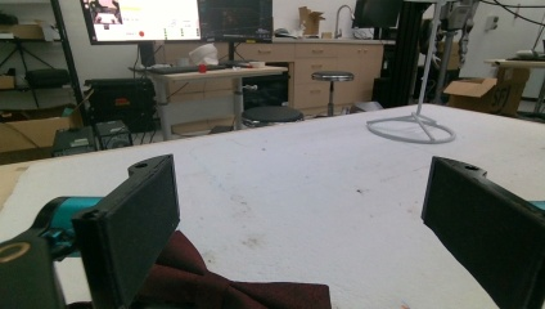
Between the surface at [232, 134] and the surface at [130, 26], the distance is 135.3 cm.
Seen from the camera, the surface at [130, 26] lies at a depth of 144.3 cm.
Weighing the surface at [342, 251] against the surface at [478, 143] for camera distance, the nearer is the surface at [342, 251].
